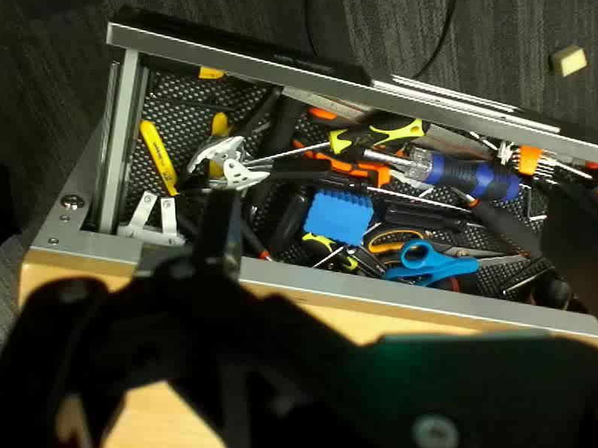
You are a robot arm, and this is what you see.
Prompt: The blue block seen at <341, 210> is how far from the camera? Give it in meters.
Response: Approximately 0.568 meters.

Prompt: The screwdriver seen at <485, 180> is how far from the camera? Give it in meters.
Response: Approximately 0.568 meters.

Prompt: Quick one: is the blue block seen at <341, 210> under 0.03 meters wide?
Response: No.

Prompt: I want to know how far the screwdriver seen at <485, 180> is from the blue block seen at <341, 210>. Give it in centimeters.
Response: Approximately 15.2 centimeters.

